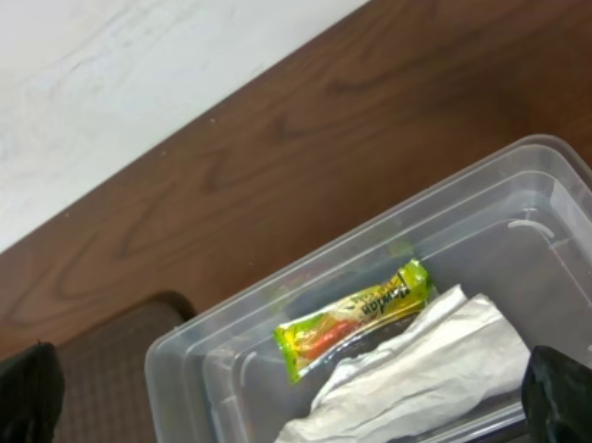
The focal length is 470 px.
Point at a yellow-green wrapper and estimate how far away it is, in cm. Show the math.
Pixel: (311, 337)
Edge pixels: (284, 355), (427, 273)
Apparent size = sqrt((427 - 284)^2 + (355 - 273)^2) = 165 px
Physical size: about 13.0 cm
Distance from the camera = focal length * physical size / apparent size = 470 * 13.0 / 165 = 37.0 cm
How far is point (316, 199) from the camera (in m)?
0.44
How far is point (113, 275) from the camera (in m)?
0.54
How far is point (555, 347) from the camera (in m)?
0.31
